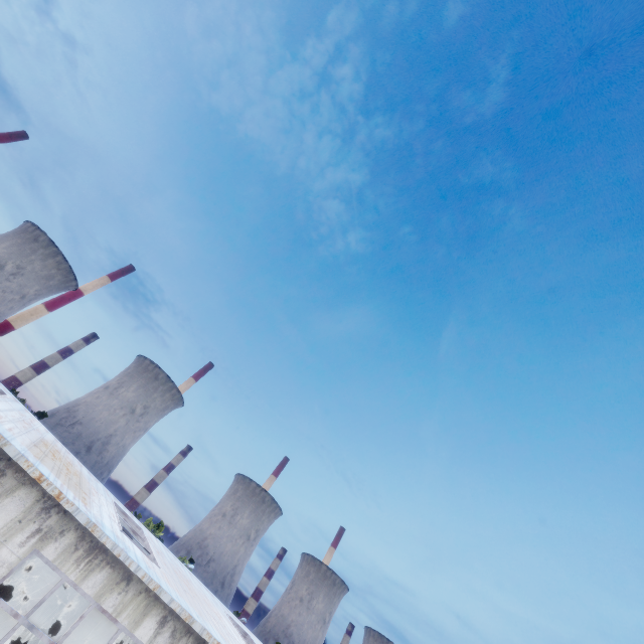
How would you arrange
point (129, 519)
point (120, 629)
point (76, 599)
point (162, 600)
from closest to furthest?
point (120, 629)
point (162, 600)
point (129, 519)
point (76, 599)

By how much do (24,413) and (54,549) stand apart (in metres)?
7.62

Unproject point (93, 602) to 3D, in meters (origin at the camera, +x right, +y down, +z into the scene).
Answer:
(-6.23, 7.62, 8.76)

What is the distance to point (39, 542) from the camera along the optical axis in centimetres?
837

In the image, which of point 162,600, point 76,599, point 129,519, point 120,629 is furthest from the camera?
point 76,599

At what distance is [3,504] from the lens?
814 centimetres

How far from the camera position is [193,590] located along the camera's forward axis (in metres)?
13.5

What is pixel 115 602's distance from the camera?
354 inches

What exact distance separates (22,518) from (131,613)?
4.04 metres

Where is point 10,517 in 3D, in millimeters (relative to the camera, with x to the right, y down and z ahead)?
(-7889, 4957, 8156)

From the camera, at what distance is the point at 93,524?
28.9 ft

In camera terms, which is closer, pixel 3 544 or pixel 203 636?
pixel 3 544

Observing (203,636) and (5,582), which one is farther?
(5,582)

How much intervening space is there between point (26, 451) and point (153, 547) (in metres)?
7.59

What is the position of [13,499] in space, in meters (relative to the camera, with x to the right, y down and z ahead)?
(-7.92, 4.56, 8.27)

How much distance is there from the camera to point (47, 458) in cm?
1036

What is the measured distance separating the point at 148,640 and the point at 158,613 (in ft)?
1.98

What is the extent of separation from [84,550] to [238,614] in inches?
2316

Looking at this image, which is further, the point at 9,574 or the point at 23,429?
the point at 23,429

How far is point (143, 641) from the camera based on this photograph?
9164mm

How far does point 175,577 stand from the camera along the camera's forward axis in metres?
12.5

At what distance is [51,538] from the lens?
28.0 feet

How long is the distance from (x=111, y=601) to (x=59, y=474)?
12.9 feet
